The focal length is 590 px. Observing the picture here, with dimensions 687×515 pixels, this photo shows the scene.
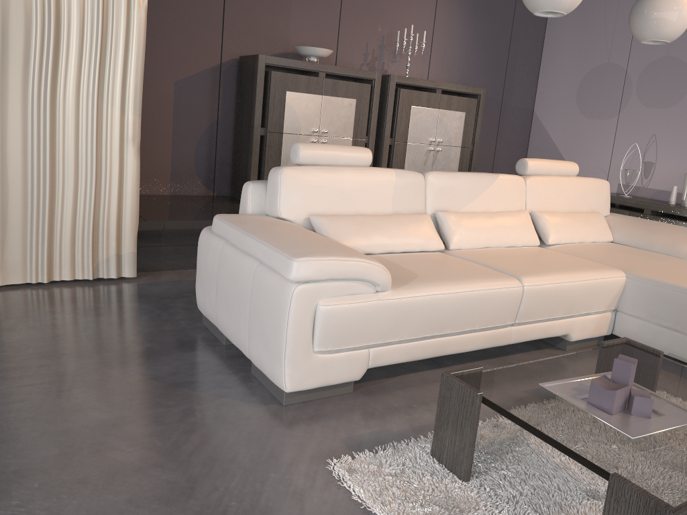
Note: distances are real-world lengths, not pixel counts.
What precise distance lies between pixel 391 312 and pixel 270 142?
99.5 inches

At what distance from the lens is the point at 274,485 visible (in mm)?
1592

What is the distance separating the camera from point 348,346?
6.79 feet

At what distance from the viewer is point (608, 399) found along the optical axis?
1583 millimetres

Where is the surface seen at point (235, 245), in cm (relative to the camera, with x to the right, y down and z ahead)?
(-42, 7, 229)

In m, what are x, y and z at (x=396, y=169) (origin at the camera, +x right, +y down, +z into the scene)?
(0.26, -0.29, 2.91)

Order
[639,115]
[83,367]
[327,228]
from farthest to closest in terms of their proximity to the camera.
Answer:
[639,115], [327,228], [83,367]

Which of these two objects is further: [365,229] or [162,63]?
[162,63]

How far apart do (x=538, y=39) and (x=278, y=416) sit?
5.41m

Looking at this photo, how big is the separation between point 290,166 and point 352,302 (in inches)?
32.8

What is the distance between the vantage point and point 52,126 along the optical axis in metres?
2.93

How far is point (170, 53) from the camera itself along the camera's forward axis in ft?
14.0

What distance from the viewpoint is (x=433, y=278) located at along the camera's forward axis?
2.31 meters

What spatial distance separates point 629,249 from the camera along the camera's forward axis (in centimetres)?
335

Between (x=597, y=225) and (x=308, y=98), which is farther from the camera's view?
(x=308, y=98)

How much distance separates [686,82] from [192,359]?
469 cm

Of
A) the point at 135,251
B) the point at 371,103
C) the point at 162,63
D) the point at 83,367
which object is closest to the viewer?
the point at 83,367

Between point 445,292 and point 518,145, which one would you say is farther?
point 518,145

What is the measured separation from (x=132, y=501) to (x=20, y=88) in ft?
7.07

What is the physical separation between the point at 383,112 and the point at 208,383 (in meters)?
3.27

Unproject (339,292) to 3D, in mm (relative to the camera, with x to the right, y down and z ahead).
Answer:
(-15, 216, 2009)

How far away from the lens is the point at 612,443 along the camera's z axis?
1434mm

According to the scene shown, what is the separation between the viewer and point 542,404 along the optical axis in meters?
1.61
